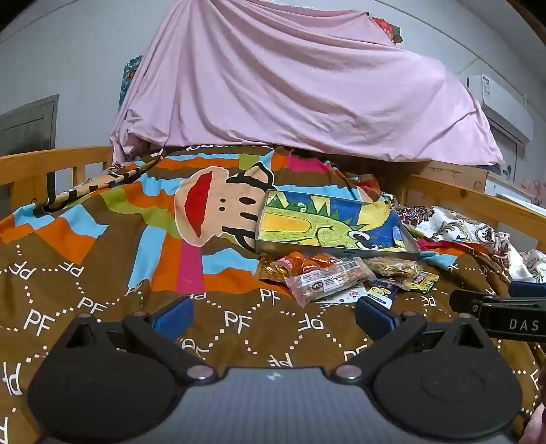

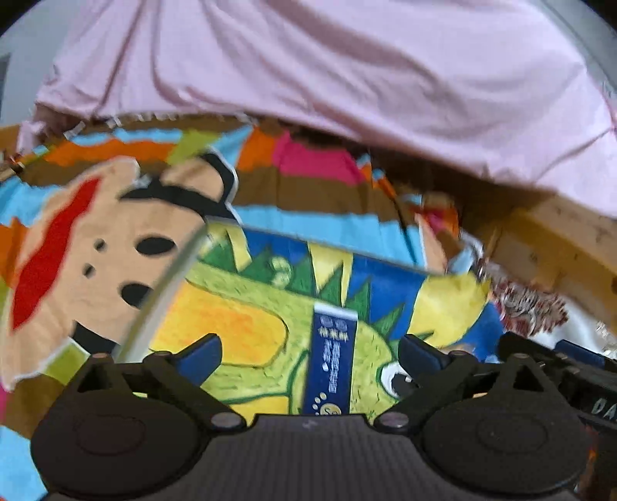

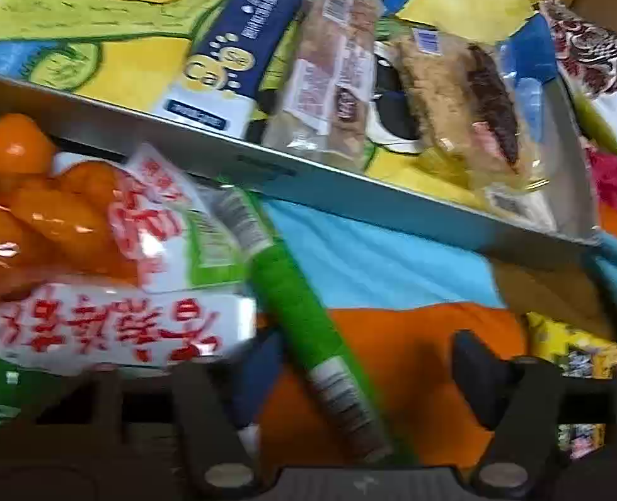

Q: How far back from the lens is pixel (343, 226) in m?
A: The z-distance from the camera to pixel (343, 226) is 0.196 m.
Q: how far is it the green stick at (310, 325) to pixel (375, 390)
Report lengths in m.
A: distance from the green stick at (310, 325) to pixel (375, 390) is roughly 0.032 m
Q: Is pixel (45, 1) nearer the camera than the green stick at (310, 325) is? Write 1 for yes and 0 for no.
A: 0
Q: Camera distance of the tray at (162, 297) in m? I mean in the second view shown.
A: The distance between the camera and the tray at (162, 297) comes out to 0.235 m.
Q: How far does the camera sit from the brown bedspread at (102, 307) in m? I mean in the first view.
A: The distance from the camera to the brown bedspread at (102, 307) is 0.230 m.
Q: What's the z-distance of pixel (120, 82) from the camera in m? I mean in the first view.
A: The z-distance from the camera to pixel (120, 82) is 0.923 m.
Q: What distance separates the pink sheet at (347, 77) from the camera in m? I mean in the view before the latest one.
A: The pink sheet at (347, 77) appears at a camera distance of 0.405 m.
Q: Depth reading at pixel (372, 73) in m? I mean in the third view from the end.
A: Along the camera's viewing axis, pixel (372, 73) is 0.729 m out.
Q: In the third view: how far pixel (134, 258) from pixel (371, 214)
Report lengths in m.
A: Pixel (134, 258) and pixel (371, 214) are 0.099 m apart.
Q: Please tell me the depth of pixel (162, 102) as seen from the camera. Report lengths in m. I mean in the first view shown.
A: From the lens, pixel (162, 102) is about 0.823 m away.
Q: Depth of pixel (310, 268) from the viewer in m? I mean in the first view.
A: The distance from the camera to pixel (310, 268) is 0.405 m.
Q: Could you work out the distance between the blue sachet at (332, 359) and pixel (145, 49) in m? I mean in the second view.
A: The real-world distance between the blue sachet at (332, 359) and pixel (145, 49) is approximately 0.727 m.
